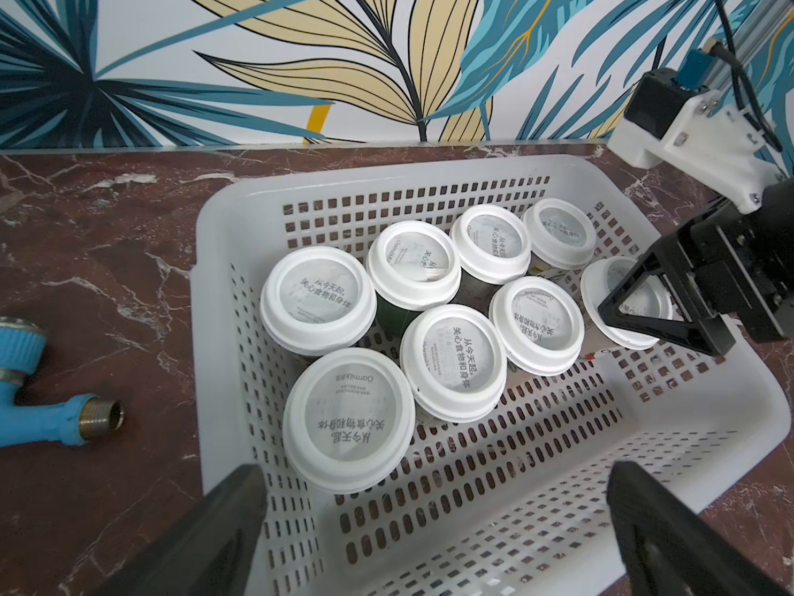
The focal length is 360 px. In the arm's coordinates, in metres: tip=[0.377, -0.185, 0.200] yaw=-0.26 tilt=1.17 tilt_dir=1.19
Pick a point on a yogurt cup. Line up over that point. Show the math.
Yogurt cup: at (349, 414)
Spot straight below the gripper: (361, 541)
Offset right in the image ≈ -0.020 m
Offset up in the image ≈ 0.049 m
Image right, in the arm's axes = (cos(yaw), sin(yaw)) = (cos(-0.26), sin(-0.26)) = (0.966, -0.257)
Image up, in the arm's axes = (-sin(yaw), cos(yaw)) = (0.257, 0.966)
Move = offset right × image right + offset up × image up = -0.020 × (0.966, -0.257) + 0.049 × (0.257, 0.966) = (-0.007, 0.052) m
Target = tip + move = (0.377, -0.185) + (-0.007, 0.052) = (0.370, -0.133) m
Length of the move = √((-0.007)² + 0.052²) = 0.052 m
Lined up already (within 0.02 m)? 0.052 ≥ 0.02, so no
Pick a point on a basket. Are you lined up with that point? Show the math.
Basket: at (488, 512)
Spot straight below the gripper: (361, 541)
Offset right in the image ≈ 0.086 m
Offset up in the image ≈ 0.018 m
Image right, in the arm's axes = (cos(yaw), sin(yaw)) = (cos(-0.26), sin(-0.26)) = (0.966, -0.257)
Image up, in the arm's axes = (-sin(yaw), cos(yaw)) = (0.257, 0.966)
Move = offset right × image right + offset up × image up = 0.086 × (0.966, -0.257) + 0.018 × (0.257, 0.966) = (0.088, -0.005) m
Target = tip + move = (0.377, -0.185) + (0.088, -0.005) = (0.465, -0.190) m
Length of the move = √(0.088² + (-0.005)²) = 0.088 m
Lined up (within 0.02 m)? 0.088 ≥ 0.02, so no
